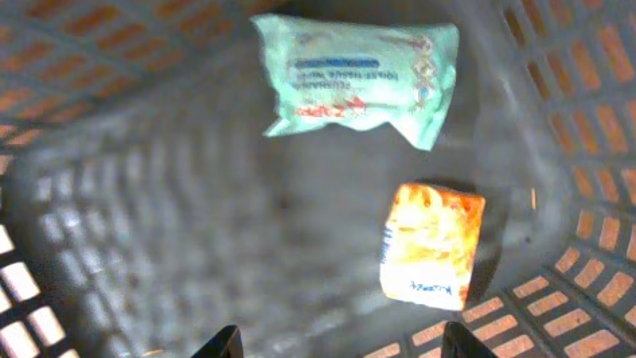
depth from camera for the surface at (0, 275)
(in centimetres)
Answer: roughly 30.6 cm
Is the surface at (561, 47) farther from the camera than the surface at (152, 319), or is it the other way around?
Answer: the surface at (152, 319)
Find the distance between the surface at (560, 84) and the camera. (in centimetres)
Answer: roughly 23.4 cm
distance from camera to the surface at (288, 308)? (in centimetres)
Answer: roughly 31.2 cm
